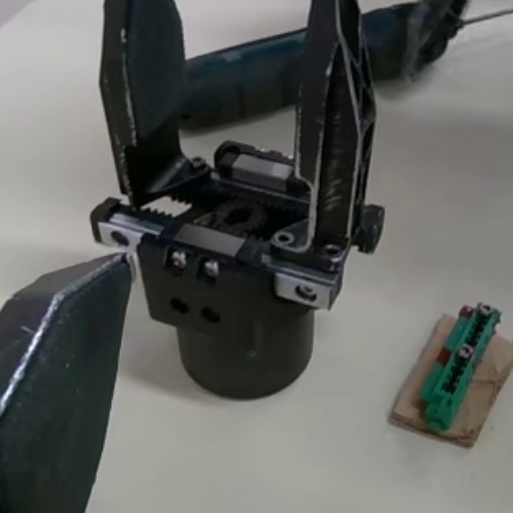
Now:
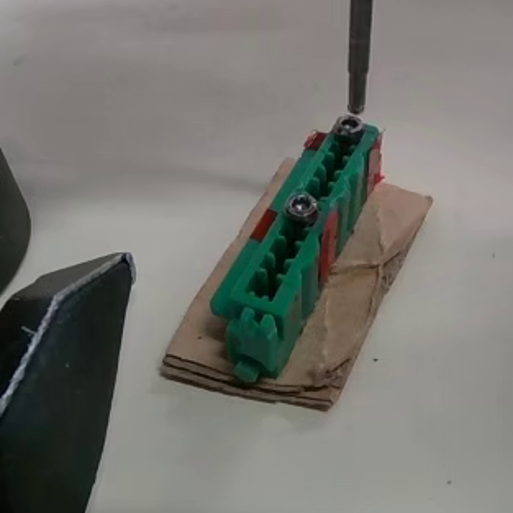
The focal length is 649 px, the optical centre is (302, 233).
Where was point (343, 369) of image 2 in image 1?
[478, 430]
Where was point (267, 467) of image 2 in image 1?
[444, 470]
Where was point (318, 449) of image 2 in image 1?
[467, 465]
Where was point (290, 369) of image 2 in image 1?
[453, 427]
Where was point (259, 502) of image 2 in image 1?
[442, 484]
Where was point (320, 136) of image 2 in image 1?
[470, 311]
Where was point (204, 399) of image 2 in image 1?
[412, 436]
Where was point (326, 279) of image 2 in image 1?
[469, 385]
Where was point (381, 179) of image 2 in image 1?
[495, 332]
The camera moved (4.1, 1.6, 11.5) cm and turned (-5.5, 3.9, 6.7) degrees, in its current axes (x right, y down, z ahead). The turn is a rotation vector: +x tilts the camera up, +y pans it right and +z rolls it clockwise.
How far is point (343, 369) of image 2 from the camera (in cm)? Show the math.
In image 1: (478, 430)
Lens distortion: small
With the camera's turn undone = (478, 430) rotated by (5.5, -3.9, -6.7) degrees = (445, 343)
Disparity in x = 445 - 343 = 102 px
Pixels from centre = 445 - 302 = 143 px
Depth = (focal length * move right - pixels from centre * move ahead) / disparity = (649 * 4.1 - 143 * 11.5) / 102 = (2660.9 - 1644.5) / 102 = 1016.4 / 102 = 10.0 cm
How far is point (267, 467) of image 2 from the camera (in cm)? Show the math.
In image 1: (444, 470)
Lens distortion: small
With the camera's turn undone = (444, 470) rotated by (5.5, -3.9, -6.7) degrees = (417, 384)
Disparity in x = 417 - 267 = 150 px
Pixels from centre = 417 - 302 = 115 px
Depth = (focal length * move right - pixels from centre * move ahead) / disparity = (649 * 4.1 - 115 * 11.5) / 150 = (2660.9 - 1322.5) / 150 = 1338.4 / 150 = 8.9 cm
